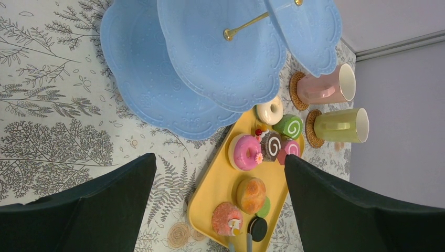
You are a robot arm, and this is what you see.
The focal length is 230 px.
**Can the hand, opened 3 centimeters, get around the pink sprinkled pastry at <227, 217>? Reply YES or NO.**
NO

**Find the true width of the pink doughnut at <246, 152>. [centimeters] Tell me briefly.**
From the image, the width of the pink doughnut at <246, 152> is estimated at 6 centimeters.

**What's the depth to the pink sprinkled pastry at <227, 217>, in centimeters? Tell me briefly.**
From the lens, the pink sprinkled pastry at <227, 217> is about 38 centimeters away.

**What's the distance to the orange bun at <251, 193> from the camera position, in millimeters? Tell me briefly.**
In this image, the depth of the orange bun at <251, 193> is roughly 403 millimeters.

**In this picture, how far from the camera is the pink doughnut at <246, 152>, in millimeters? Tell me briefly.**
The camera is separated from the pink doughnut at <246, 152> by 407 millimeters.

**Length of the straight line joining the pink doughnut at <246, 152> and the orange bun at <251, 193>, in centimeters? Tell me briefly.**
The distance from the pink doughnut at <246, 152> to the orange bun at <251, 193> is 7 centimeters.

